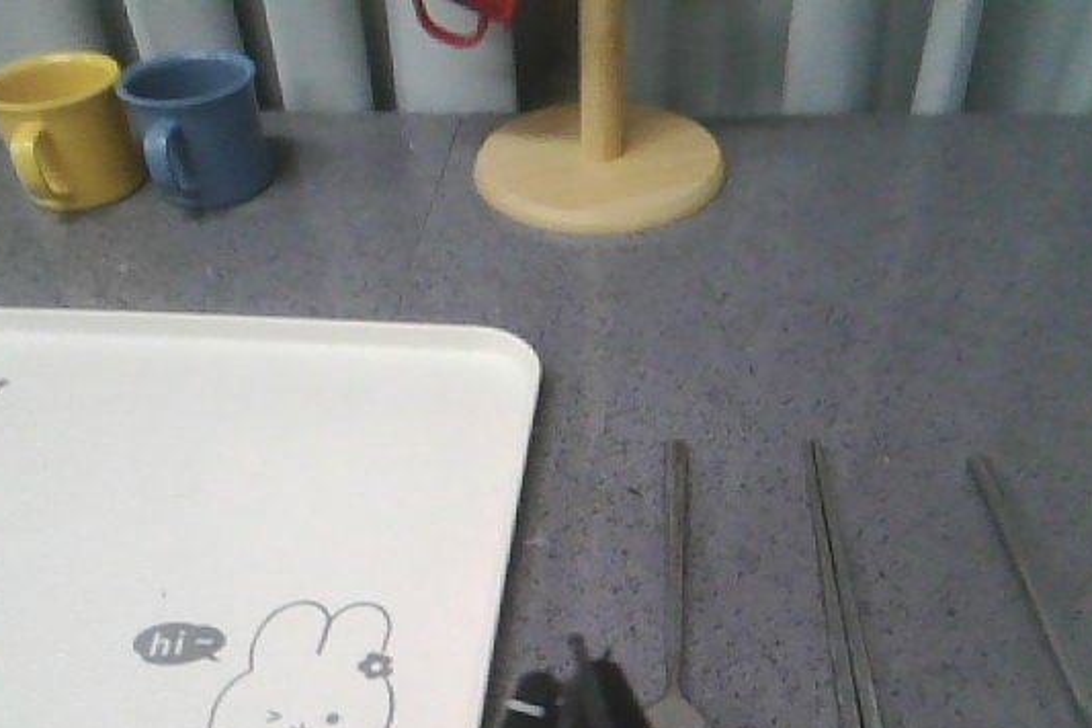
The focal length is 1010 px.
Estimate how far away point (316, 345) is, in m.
0.471
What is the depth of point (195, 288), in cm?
51.1
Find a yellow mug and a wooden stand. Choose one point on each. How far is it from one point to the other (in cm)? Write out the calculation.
Yellow mug: pixel (54, 103), depth ≈ 54.1 cm
Wooden stand: pixel (599, 165), depth ≈ 57.4 cm
Gap in the image plane ≈ 29.2 cm
Depth gap = 57.4 - 54.1 = 3.3 cm
Straight-line distance = √(gap in the image plane² + depth gap²) = √(29.2² + 3.3²) = 29.4 cm
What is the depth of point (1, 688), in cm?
34.0
